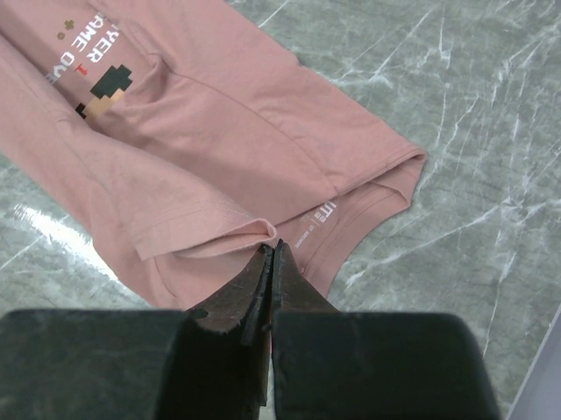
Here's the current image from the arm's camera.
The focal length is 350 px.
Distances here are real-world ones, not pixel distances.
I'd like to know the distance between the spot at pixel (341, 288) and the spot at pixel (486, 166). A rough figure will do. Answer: Close to 18 centimeters.
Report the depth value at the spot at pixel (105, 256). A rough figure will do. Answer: It's roughly 30 centimeters from the lens.
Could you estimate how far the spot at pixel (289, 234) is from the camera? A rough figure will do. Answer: About 32 centimeters from the camera.
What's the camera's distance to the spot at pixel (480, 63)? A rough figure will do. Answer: About 34 centimeters.
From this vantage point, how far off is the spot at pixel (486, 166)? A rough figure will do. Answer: Maybe 33 centimeters.
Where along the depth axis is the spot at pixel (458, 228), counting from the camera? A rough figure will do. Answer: The depth is 33 centimeters.
